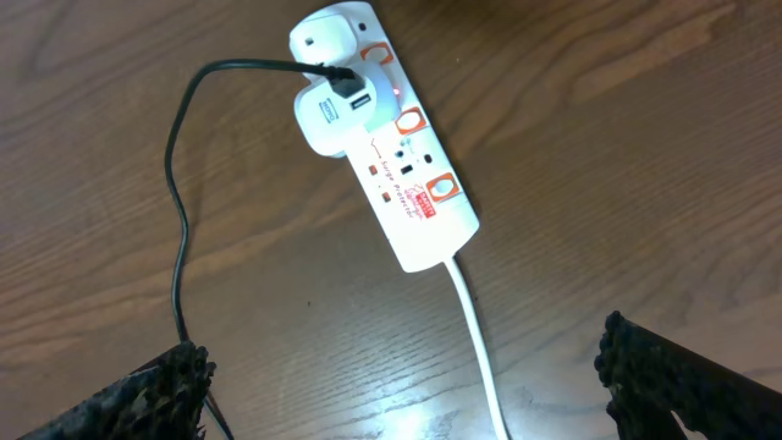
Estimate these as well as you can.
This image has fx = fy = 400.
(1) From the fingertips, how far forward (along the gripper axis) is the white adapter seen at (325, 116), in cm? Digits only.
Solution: 19.4
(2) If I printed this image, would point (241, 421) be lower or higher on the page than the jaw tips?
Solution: Lower
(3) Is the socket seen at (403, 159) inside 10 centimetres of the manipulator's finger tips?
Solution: No
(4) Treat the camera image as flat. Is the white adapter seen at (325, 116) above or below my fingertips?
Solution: Above
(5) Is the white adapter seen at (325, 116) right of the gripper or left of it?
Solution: left
